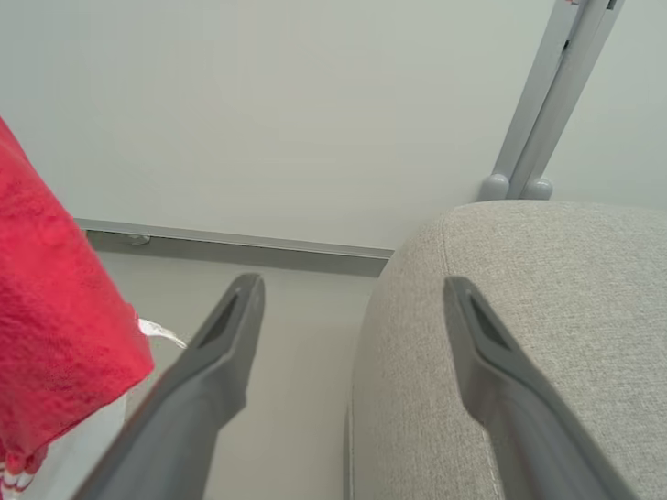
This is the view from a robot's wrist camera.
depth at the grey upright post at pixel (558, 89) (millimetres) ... 586
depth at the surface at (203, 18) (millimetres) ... 532
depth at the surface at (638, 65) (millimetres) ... 563
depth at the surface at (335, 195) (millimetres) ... 684
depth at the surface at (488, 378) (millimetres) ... 80
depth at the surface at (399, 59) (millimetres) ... 563
